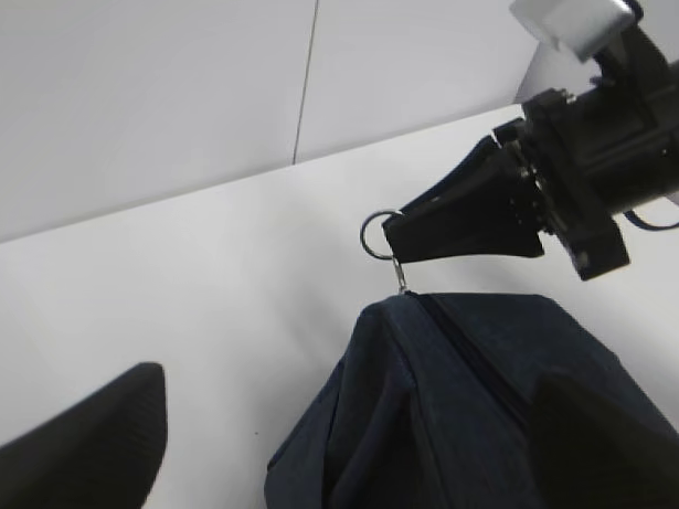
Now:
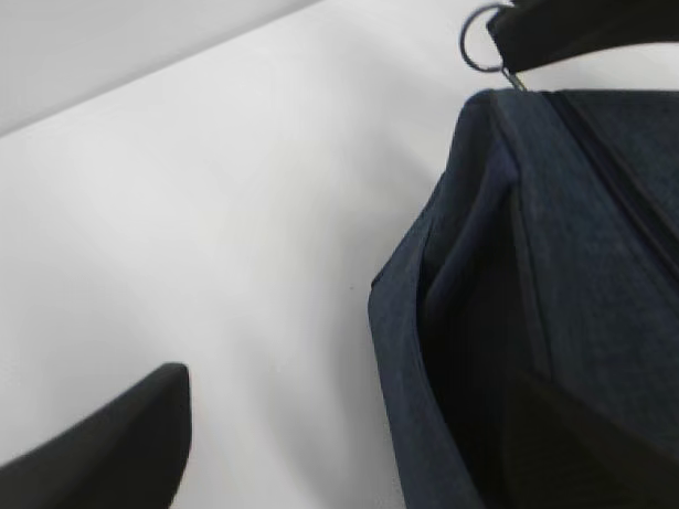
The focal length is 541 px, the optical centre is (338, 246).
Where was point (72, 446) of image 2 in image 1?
on the gripper
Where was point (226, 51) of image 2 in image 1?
[184, 204]
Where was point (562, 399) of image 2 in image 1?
on the gripper
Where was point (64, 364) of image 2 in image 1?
out of view
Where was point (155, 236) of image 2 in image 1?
[77, 367]
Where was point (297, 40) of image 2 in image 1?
[249, 201]
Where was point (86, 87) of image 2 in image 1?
[47, 222]
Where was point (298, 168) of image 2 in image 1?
[229, 314]
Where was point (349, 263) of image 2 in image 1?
[261, 410]
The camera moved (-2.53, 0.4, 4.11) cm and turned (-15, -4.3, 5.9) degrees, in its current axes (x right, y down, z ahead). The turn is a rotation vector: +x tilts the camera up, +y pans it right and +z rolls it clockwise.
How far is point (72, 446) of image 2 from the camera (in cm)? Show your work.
Match in image 1: it moves with the camera, so can't triangulate
Depth ≈ 8.1 cm
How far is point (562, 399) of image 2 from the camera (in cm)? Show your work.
Match in image 1: it moves with the camera, so can't triangulate
Depth ≈ 10.2 cm
